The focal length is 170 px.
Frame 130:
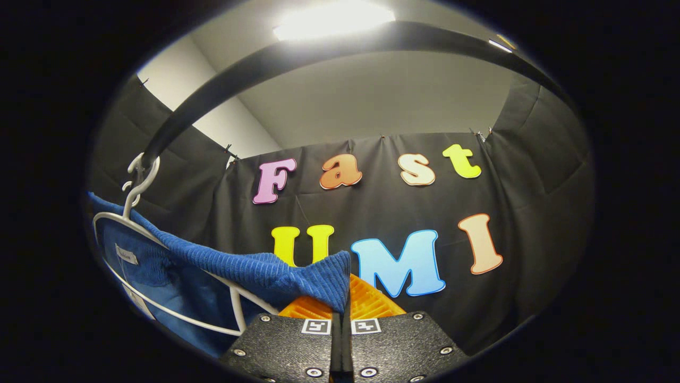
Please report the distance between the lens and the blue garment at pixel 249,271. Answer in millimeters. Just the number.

105

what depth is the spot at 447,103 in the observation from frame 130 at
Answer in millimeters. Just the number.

1652

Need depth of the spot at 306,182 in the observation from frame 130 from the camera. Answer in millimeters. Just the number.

964

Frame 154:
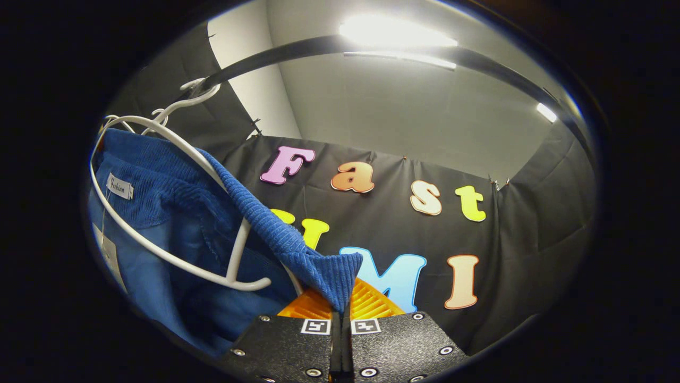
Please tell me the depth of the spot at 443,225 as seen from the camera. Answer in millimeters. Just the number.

717

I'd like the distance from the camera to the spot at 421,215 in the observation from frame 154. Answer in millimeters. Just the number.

771

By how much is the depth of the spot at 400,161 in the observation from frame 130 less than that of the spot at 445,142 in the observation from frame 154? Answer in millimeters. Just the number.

1007

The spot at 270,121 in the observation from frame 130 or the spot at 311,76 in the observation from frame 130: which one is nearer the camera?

spot at 311,76 in the observation from frame 130

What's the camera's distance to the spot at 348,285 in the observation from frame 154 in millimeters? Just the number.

106

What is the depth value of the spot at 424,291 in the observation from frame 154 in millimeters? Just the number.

517

